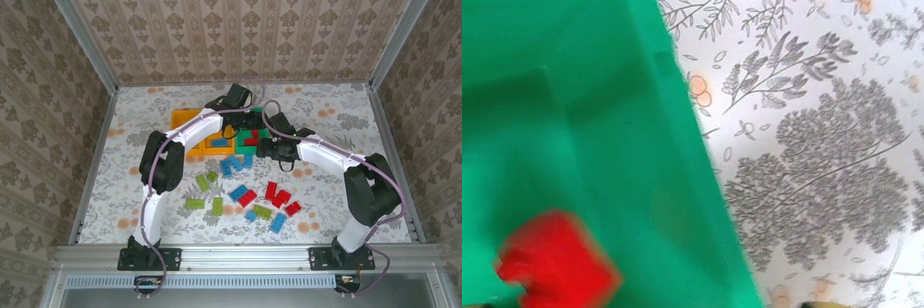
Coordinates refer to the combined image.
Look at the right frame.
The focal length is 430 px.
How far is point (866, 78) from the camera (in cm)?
26.7
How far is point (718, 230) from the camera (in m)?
0.097
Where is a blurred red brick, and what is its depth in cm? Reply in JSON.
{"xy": [555, 267], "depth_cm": 13.6}
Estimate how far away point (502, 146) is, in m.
0.168
